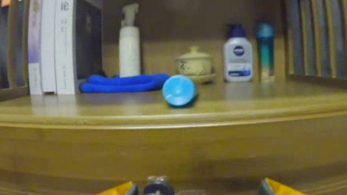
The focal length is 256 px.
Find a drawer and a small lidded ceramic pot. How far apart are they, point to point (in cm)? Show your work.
Drawer: pixel (192, 168), depth ≈ 20.9 cm
Small lidded ceramic pot: pixel (193, 62), depth ≈ 48.6 cm
Offset across the image ≈ 13.3 cm
Depth offset = 48.6 − 20.9 = 27.7 cm
Straight-line distance = √(offset across the image² + depth offset²) = √(13.3² + 27.7²) = 30.7 cm
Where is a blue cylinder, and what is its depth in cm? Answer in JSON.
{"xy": [179, 90], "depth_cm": 24.8}
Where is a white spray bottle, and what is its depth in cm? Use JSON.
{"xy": [130, 42], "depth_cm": 51.0}
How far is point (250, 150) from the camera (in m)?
0.211
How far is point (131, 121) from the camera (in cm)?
21.2
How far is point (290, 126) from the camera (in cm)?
21.2
